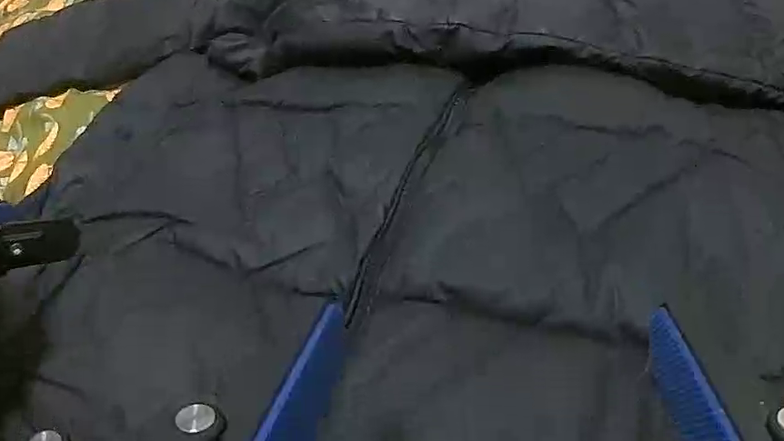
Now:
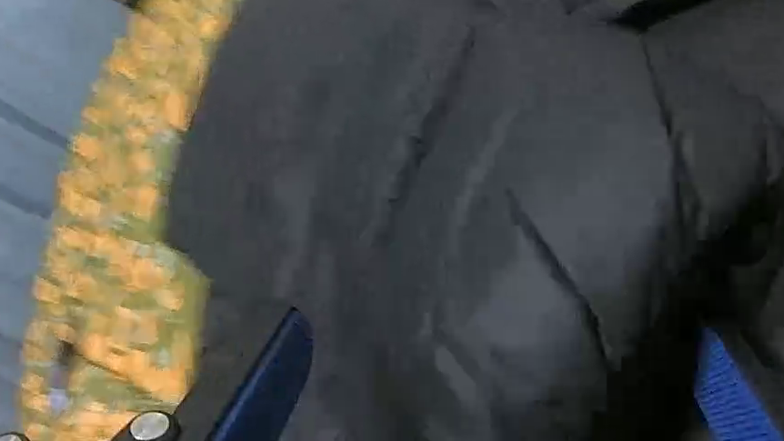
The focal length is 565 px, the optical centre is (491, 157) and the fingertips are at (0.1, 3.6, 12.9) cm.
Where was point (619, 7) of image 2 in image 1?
[538, 43]
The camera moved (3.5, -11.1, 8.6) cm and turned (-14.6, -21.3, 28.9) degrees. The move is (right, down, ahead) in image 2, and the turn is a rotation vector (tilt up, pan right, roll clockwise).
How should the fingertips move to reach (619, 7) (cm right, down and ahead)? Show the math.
Match in image 1: (538, 43)
Lens distortion: small
Without the rotation = (538, 43) rotated by (14.6, 21.3, -28.9) degrees = (657, -201)
Shift in y = -201 - 7 = -208 px
Pixels from centre = -201 - 157 = -358 px
Depth = (focal length × move down - pixels from centre × move ahead) / shift = (565 × (-11.1) - (-358) × 8.6) / (-208) = (-6271.5 - (-3078.8)) / (-208) = -3192.7 / (-208) = 15.3 cm
Right of the camera ≈ 3.6 cm
Down from the camera ≈ -4.2 cm
Offset = (right, down, depth) - fingertips = (3.6, -4.2, 15.3) - (0.1, 3.6, 12.9) = (3.5, -7.8, 2.4) cm
Between the fingers? no
